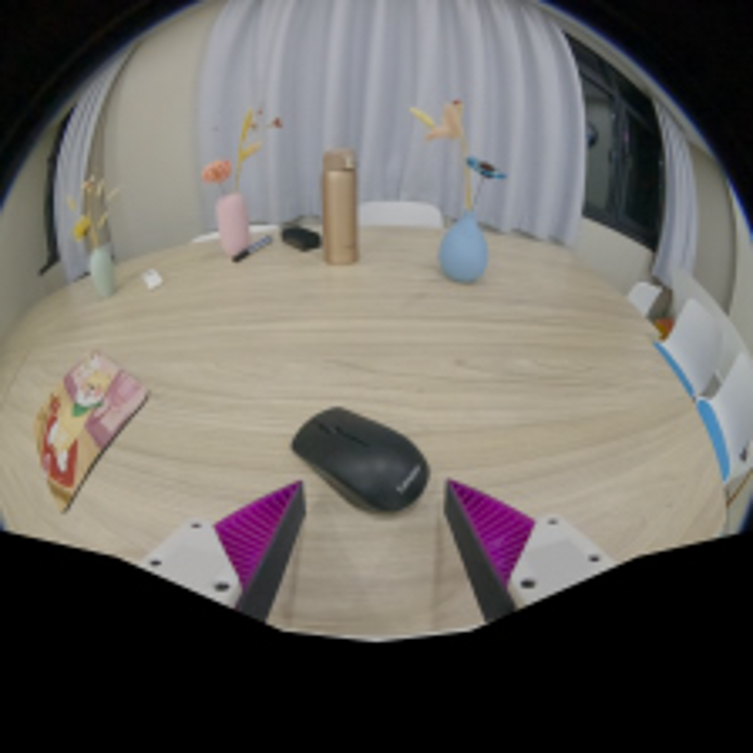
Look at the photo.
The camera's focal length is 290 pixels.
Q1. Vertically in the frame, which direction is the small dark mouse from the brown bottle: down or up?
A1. down

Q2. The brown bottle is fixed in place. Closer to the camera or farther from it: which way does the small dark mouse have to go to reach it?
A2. farther

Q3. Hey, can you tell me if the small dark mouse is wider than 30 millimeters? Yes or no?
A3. yes

